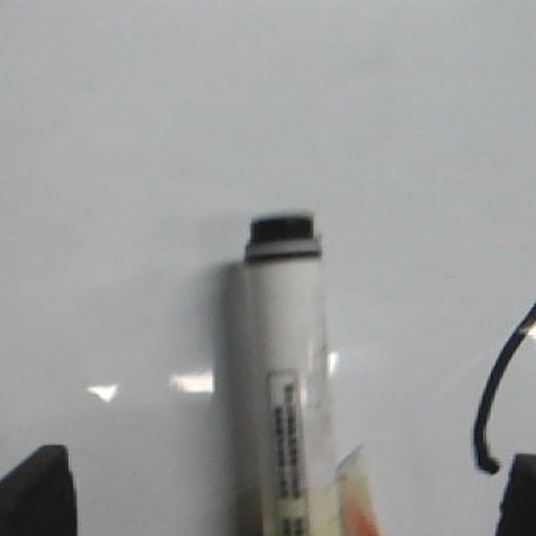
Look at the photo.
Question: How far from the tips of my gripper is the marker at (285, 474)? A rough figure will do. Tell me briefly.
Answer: From the fingertips, the distance to the marker at (285, 474) comes to 3 cm.

